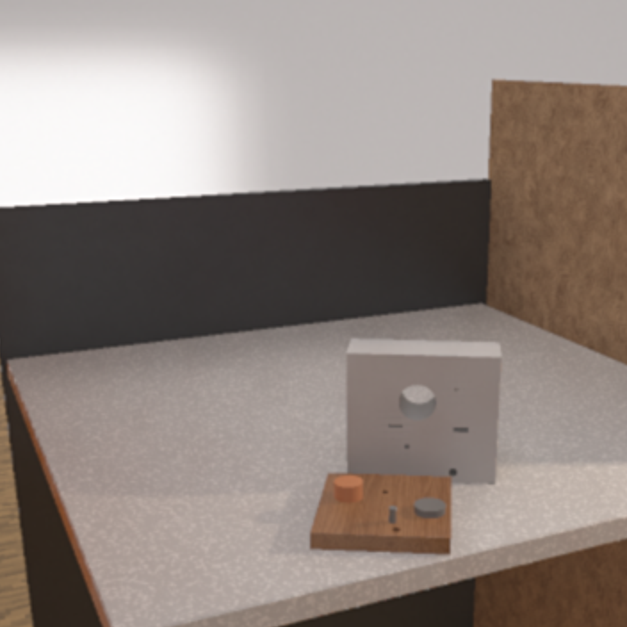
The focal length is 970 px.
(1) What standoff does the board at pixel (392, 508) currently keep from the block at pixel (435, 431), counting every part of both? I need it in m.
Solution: 0.024 m
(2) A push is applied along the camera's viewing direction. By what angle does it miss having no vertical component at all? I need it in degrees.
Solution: 15°
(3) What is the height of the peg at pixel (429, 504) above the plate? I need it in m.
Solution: 0.008 m
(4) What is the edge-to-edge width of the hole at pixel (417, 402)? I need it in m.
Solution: 0.043 m
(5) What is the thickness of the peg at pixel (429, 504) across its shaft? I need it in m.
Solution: 0.033 m
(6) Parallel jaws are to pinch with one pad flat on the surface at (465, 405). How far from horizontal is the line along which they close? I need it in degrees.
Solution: 0°
